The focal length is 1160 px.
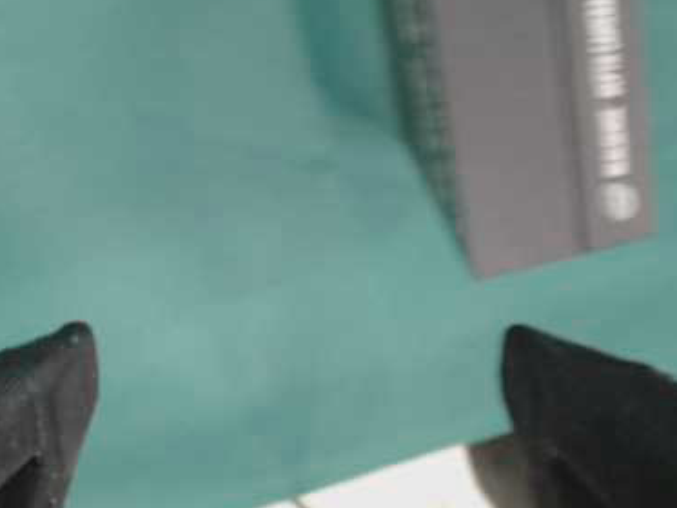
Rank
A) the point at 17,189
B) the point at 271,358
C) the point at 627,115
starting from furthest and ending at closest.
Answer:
the point at 271,358, the point at 17,189, the point at 627,115

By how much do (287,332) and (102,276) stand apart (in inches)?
2.78

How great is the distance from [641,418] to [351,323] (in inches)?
12.04

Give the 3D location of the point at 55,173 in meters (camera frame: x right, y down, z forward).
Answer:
(-0.091, -0.026, 0.372)

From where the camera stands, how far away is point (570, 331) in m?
0.443

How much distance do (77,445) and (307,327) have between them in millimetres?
266

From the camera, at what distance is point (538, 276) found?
1.410 feet

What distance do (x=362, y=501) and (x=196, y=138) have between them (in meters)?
0.179

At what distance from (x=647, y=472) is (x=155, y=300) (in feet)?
1.003

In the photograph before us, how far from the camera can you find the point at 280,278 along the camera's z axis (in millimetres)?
408

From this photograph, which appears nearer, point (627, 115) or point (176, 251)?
point (627, 115)

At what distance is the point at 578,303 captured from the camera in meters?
0.439

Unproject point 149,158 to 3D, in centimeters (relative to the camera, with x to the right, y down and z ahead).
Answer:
(-6.1, -3.1, 37.7)

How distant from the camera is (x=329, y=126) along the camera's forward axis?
0.384 m

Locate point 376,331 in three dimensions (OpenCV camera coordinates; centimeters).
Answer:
(1.4, 2.8, 42.7)

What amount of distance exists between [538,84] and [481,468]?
8.96 inches

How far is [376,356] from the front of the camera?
17.03 inches

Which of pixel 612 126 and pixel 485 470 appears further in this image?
pixel 485 470

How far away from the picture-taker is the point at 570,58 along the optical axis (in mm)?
290

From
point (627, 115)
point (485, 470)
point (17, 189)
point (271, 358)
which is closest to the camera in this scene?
point (627, 115)

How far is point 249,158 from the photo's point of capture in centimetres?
38.4

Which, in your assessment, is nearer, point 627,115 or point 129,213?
point 627,115

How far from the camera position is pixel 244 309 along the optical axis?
411 millimetres
